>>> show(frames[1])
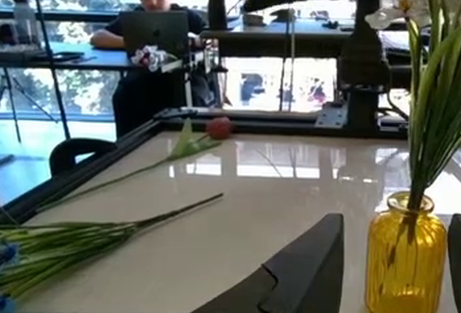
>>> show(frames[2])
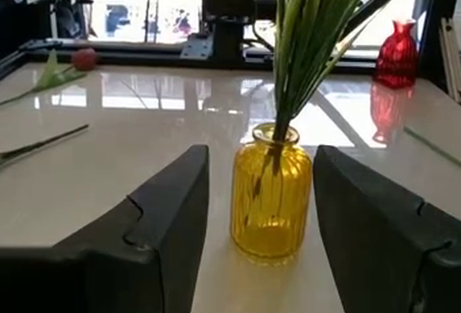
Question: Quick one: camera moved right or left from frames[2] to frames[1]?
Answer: left

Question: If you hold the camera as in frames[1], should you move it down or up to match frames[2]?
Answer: down

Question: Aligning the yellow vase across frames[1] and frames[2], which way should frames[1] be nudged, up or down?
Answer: up

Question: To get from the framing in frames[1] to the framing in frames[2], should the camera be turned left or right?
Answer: right

